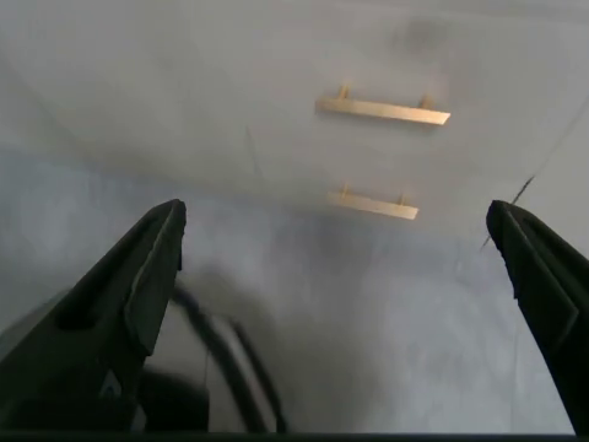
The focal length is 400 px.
real distance the spot at pixel [485, 391] to the spot at pixel [198, 69]	68.6 cm
line length the spot at pixel [327, 106] to the spot at pixel [282, 352]	48.2 cm
camera depth of the spot at pixel [212, 252]	85.8 cm
